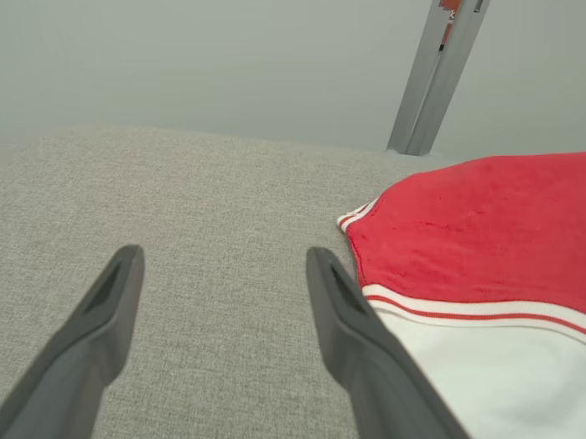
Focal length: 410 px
Q: How far into the scene is the spot at (23, 188), counting from the camera, in cm? No need to be exact.
A: It's roughly 30 cm from the lens.
Q: Judge whether the spot at (196, 102) lies more than 120 cm away from the camera.
A: No.
Q: Could you work out the distance between the spot at (56, 266) and the spot at (578, 167), in cm? No need to be exact.
A: Approximately 34 cm.
Q: Tell me how far into the scene the spot at (229, 43) sits, measured from the camera. Measure in cm. No need to be exact.
A: Its depth is about 66 cm.
